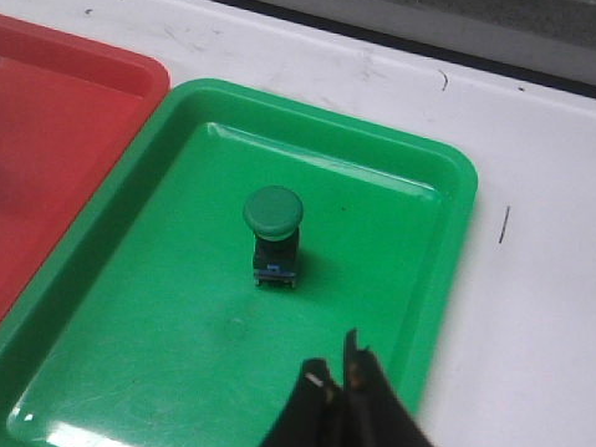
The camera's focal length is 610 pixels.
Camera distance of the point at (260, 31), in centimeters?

59.9 centimeters

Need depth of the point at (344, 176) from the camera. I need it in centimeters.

49.6 centimeters

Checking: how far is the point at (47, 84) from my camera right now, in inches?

21.6 inches

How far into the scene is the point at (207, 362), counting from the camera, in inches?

15.9 inches

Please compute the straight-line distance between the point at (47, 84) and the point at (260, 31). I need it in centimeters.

19.8 centimeters

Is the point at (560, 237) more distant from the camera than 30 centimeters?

yep

